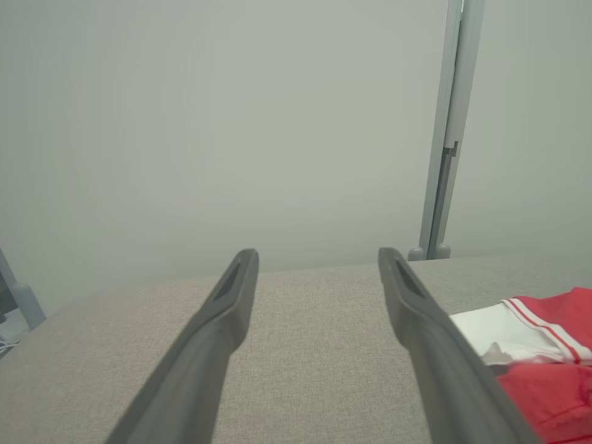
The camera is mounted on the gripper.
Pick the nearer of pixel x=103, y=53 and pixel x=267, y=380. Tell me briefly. Pretty sure it's pixel x=267, y=380.
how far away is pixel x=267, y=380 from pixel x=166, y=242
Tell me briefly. 53.2 centimeters or so.
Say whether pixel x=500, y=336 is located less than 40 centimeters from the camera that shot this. Yes.
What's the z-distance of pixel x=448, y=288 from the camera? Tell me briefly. Depth: 37.6 centimeters.
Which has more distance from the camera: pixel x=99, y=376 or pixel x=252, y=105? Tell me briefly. That would be pixel x=252, y=105.
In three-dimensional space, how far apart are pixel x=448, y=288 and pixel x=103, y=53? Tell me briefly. 69.8 centimeters
